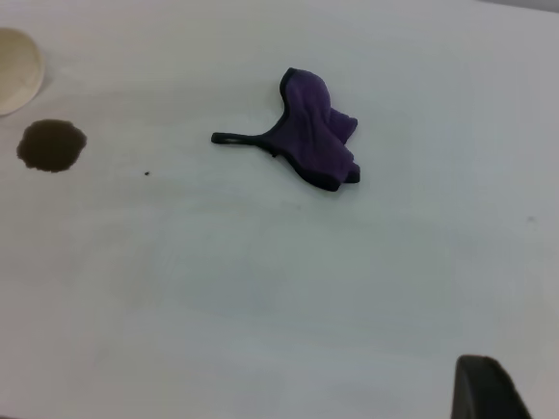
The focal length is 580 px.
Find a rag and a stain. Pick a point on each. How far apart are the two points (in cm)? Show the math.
Rag: pixel (316, 142), depth ~ 58.5 cm
Stain: pixel (51, 144), depth ~ 58.8 cm
Gap in the image plane ~ 26.3 cm
Depth gap = 58.8 - 58.5 = 0.3 cm
Straight-line distance = sqrt(gap in the image plane**2 + depth gap**2) = sqrt(26.3**2 + 0.3**2) = 26.3 cm
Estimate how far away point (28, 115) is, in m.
0.606
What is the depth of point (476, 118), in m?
0.632
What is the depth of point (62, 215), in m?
0.546
